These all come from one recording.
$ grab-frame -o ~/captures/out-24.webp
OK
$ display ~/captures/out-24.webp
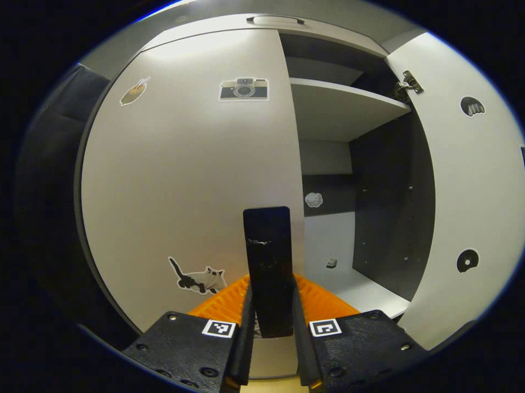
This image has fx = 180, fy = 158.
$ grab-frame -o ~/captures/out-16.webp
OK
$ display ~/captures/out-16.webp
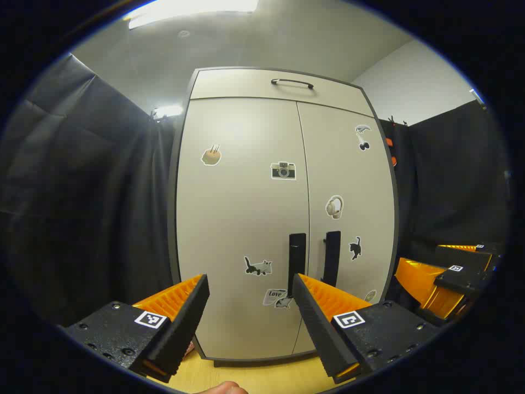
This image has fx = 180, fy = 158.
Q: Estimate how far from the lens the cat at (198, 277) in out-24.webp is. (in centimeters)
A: Roughly 14.0 centimeters
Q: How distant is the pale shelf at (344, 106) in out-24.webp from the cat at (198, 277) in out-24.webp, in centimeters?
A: Roughly 34.7 centimeters
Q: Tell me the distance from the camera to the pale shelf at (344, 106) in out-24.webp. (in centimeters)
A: Roughly 24.1 centimeters
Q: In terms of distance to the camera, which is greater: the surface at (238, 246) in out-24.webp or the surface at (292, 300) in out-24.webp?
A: The surface at (238, 246) in out-24.webp
